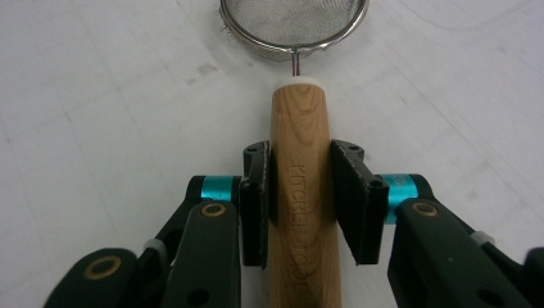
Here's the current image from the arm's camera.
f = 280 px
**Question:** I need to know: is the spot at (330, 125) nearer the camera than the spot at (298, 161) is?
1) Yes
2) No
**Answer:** 2

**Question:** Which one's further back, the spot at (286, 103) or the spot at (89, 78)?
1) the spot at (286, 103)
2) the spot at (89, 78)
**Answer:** 2

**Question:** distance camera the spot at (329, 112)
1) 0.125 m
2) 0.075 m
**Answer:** 1

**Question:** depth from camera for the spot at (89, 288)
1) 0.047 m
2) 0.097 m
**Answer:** 1

